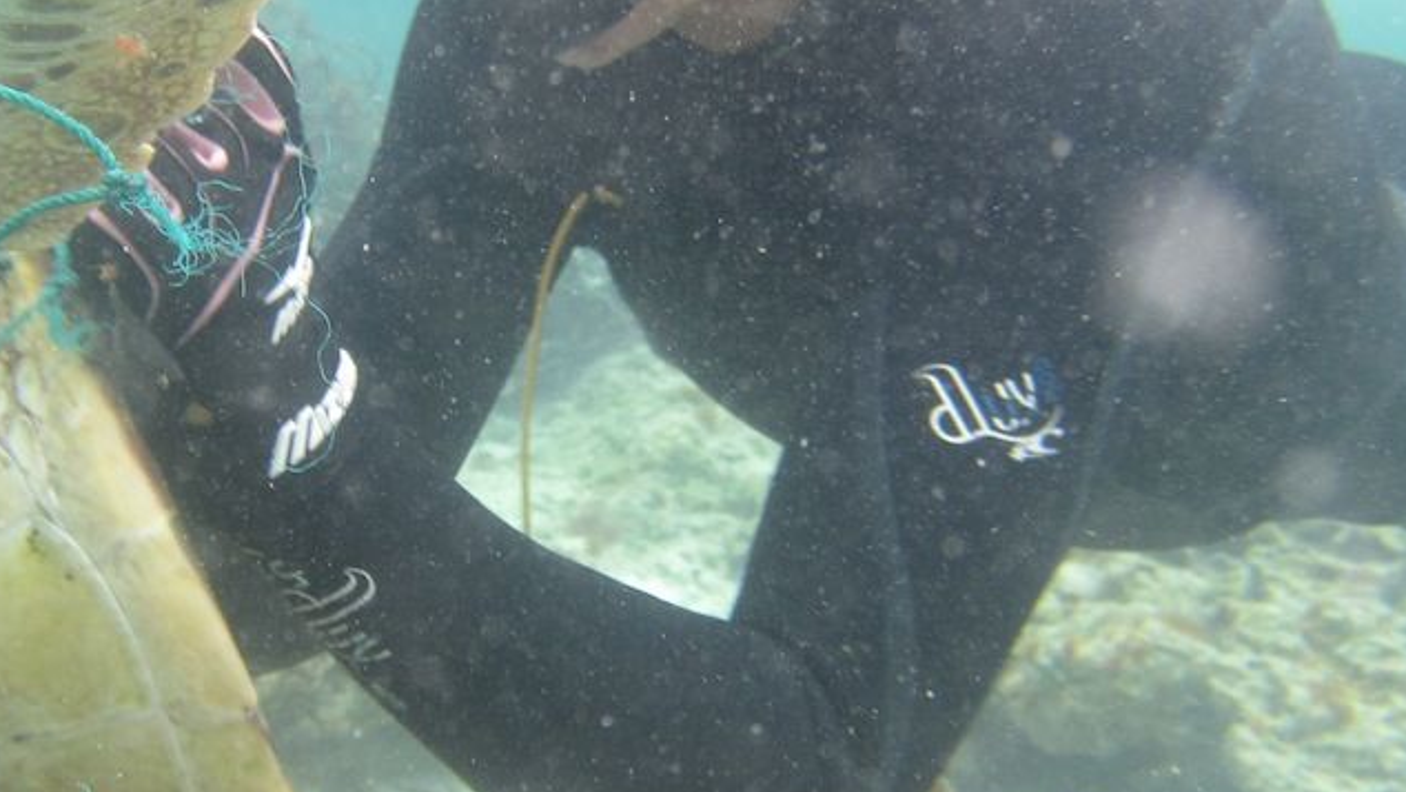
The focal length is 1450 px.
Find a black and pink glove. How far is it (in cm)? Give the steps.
Pixel: (227, 287)
Endpoints: (240, 513), (249, 38)
Span in the image = √((249 - 240)² + (513 - 38)²) = 475 px
Physical span ≈ 20.4 cm
Depth = focal length × physical span / span in the image = 1450 × 20.4 / 475 = 62.3 cm
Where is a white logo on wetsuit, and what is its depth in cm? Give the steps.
Pixel: (999, 409)
Endpoints: (917, 378), (1065, 424)
Span in the image = √((1065 - 917)² + (424 - 378)²) = 155 px
Physical span ≈ 7.2 cm
Depth = focal length × physical span / span in the image = 1450 × 7.2 / 155 = 67.4 cm
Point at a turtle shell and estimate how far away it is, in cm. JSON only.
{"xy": [34, 713], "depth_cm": 60.1}
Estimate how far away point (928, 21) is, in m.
0.679
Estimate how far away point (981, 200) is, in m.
0.681
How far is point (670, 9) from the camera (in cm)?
69.8
